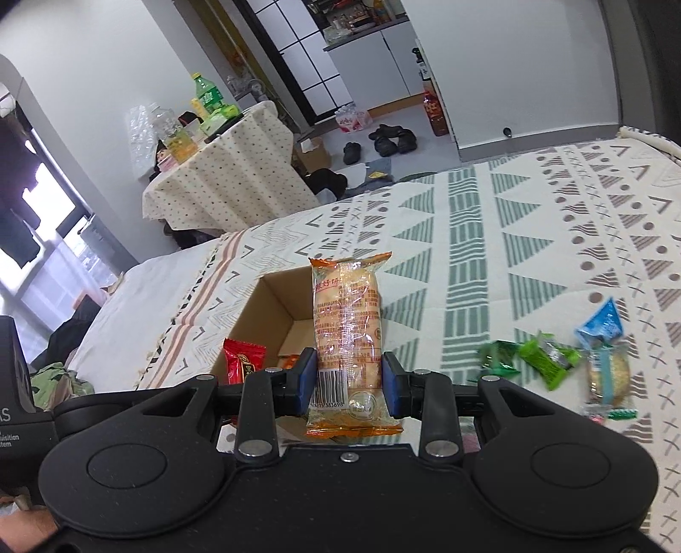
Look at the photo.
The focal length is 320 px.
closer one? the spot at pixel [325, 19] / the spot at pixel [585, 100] spot at pixel [585, 100]
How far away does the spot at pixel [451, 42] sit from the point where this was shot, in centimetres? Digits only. 104.1
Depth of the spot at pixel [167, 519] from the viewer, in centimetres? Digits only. 3.2
